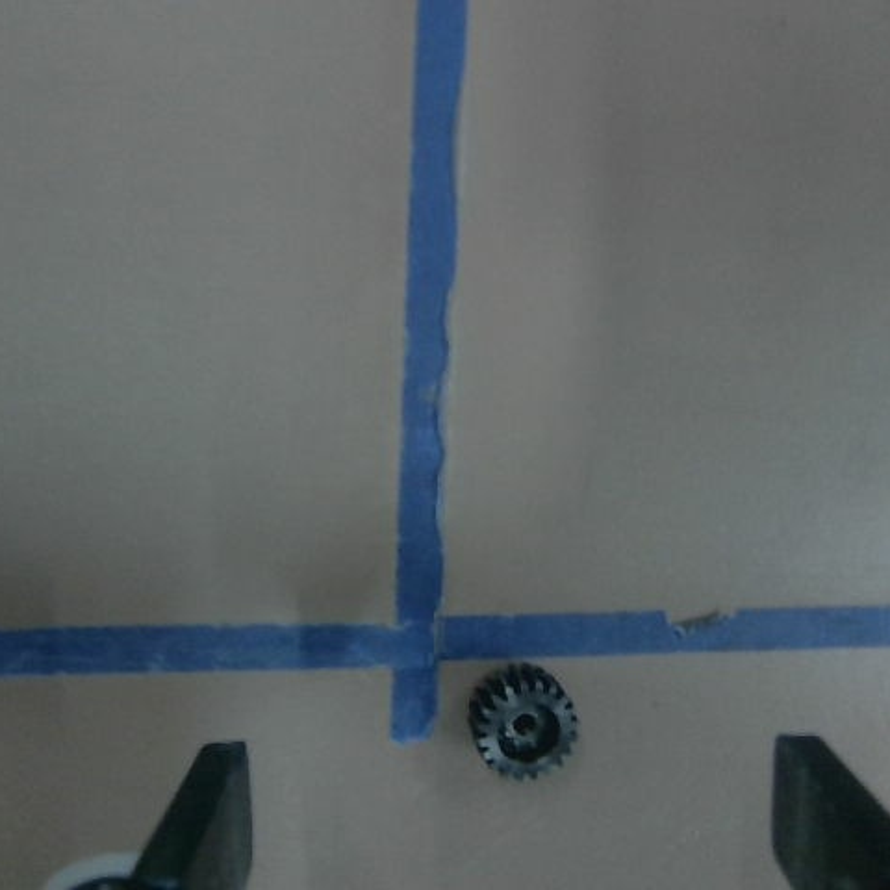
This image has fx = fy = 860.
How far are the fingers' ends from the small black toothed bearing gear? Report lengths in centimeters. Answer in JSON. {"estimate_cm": 0.7}
